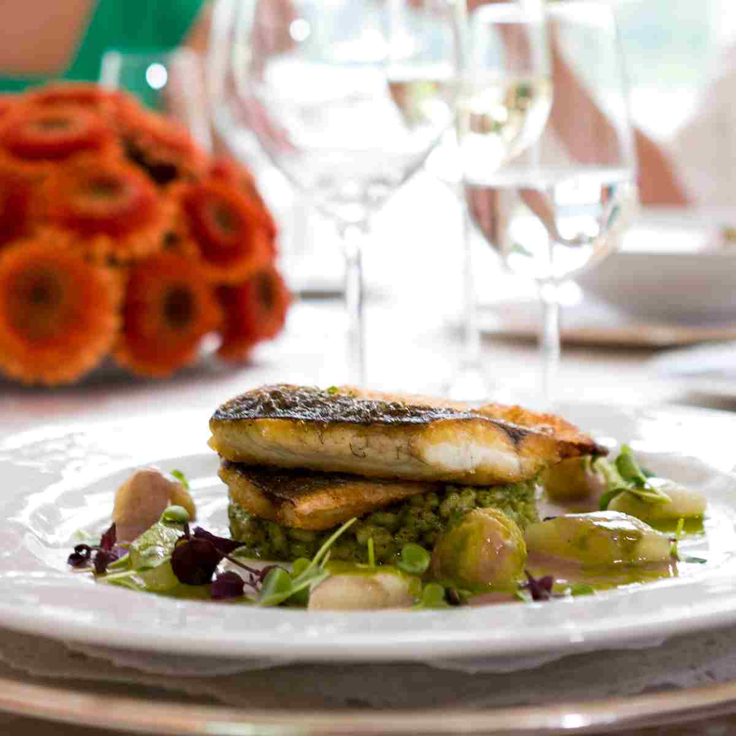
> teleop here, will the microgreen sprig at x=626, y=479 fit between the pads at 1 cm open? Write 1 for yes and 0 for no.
0
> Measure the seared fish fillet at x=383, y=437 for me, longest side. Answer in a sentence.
The span of the seared fish fillet at x=383, y=437 along its longest direction is 12.5 cm.
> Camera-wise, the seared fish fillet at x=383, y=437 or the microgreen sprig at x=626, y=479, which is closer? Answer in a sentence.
Of the two, the seared fish fillet at x=383, y=437 and the microgreen sprig at x=626, y=479, the one nearest the camera is the seared fish fillet.
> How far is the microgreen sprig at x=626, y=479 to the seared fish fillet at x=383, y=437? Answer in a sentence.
The actual distance between the microgreen sprig at x=626, y=479 and the seared fish fillet at x=383, y=437 is close to 16.1 cm.
